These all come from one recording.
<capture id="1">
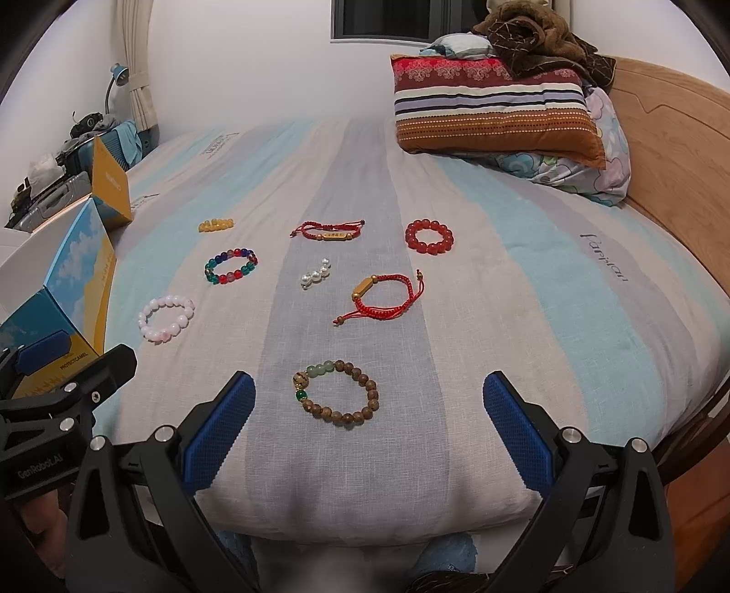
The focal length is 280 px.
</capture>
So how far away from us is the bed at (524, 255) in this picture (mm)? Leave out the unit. 347
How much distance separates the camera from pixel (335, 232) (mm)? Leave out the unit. 367
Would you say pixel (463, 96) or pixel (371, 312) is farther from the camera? pixel (463, 96)
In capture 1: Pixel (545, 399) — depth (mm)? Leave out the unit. 194
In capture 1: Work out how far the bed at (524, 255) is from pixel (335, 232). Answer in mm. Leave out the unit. 264
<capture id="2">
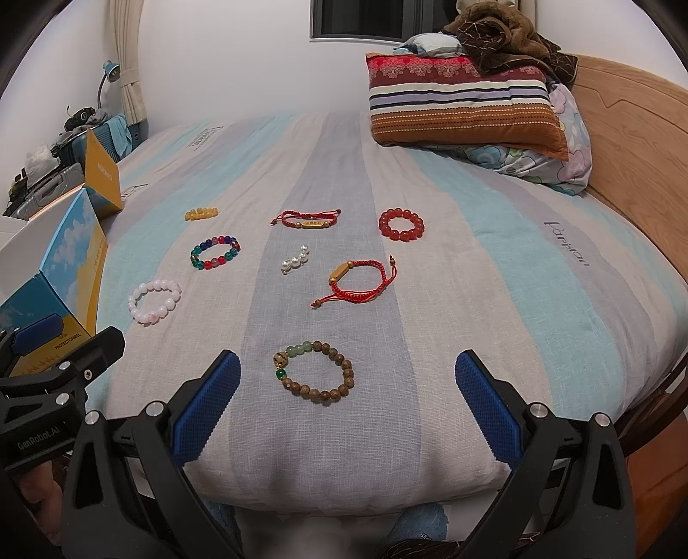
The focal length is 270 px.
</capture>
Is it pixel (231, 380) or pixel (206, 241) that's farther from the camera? pixel (206, 241)
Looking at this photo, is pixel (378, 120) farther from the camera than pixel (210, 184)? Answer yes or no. Yes.
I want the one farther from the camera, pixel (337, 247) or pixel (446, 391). pixel (337, 247)
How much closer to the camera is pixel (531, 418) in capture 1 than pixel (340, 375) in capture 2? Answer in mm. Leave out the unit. 132
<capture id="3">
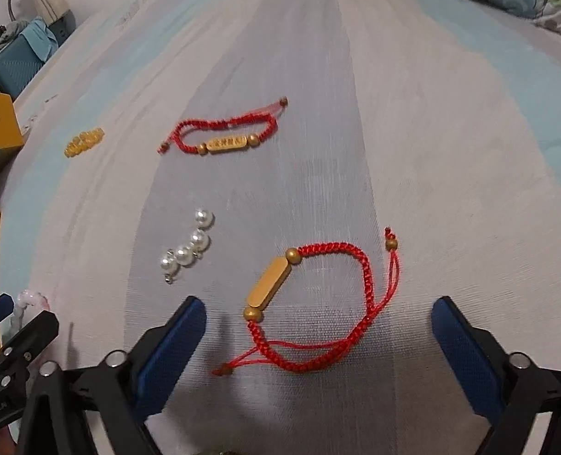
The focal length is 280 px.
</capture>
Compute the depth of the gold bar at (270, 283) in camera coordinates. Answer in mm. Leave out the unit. 135
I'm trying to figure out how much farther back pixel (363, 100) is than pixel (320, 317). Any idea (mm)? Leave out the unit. 67
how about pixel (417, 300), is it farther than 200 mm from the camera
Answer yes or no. No.
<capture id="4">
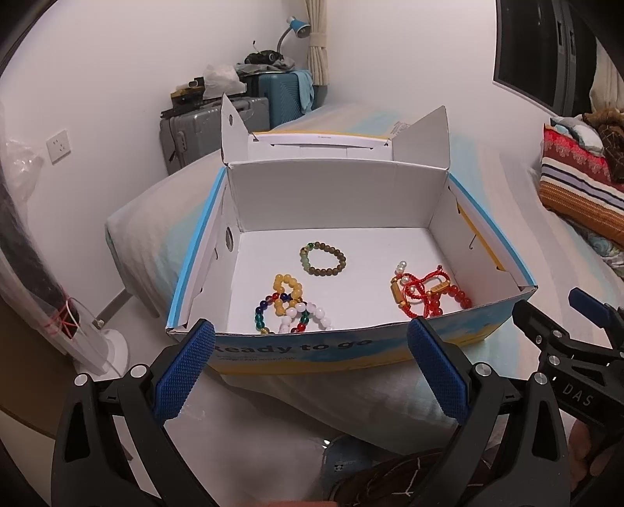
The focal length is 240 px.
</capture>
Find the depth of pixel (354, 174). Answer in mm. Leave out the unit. 318
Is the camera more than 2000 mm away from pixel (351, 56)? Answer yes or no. No.
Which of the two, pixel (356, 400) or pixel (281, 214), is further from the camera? pixel (281, 214)
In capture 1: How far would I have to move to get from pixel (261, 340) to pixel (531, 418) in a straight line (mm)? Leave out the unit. 220
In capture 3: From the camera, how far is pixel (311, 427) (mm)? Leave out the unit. 102
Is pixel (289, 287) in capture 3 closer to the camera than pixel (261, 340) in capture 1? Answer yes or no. Yes.
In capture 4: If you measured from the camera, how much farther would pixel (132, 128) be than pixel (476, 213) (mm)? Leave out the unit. 382
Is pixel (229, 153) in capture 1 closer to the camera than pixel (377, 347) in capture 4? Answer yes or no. No.
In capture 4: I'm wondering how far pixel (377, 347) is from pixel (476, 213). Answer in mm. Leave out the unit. 225
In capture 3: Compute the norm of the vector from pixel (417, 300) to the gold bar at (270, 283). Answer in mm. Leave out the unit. 71
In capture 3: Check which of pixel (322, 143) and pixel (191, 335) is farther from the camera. pixel (322, 143)
